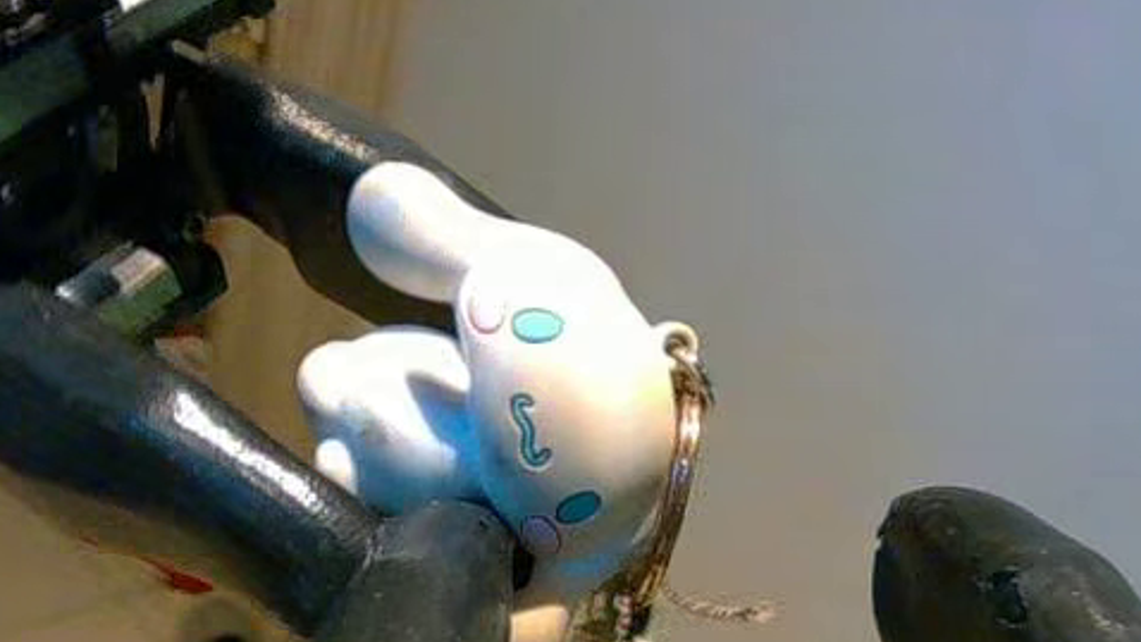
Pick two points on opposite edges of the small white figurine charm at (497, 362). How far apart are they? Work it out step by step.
True size: about 3.5 cm
Opposite edges: (388, 510), (583, 248)
Size in pixels = sqrt((583 - 388)^2 + (510 - 248)^2) = 327 px
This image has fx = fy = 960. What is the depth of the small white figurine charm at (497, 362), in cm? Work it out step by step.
Distance from the camera = focal length * true size / size in pixels = 960 * 3.5 / 327 = 10.3 cm
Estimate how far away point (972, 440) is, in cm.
47.1
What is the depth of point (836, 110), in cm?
48.7
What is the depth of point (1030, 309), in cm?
44.2
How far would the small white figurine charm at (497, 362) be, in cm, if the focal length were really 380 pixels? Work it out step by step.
Distance from the camera = focal length * true size / size in pixels = 380 * 3.5 / 327 = 4.1 cm
